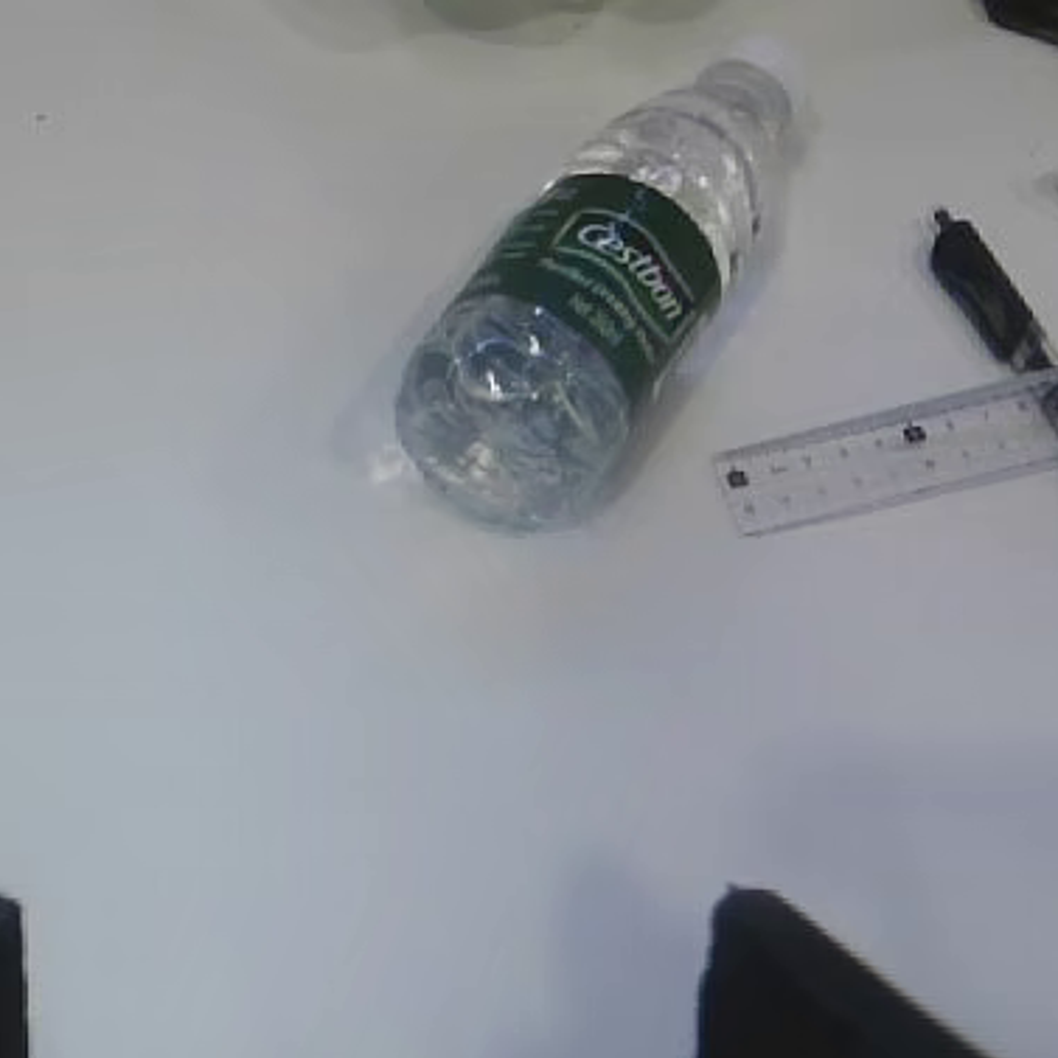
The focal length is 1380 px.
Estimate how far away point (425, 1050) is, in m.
0.321
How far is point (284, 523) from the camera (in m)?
0.398
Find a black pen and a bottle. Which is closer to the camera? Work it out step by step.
Black pen: pixel (966, 268), depth: about 42.0 cm
Bottle: pixel (531, 385), depth: about 35.5 cm
Depths: 35.5 < 42.0
Closer: bottle
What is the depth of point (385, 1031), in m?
0.324
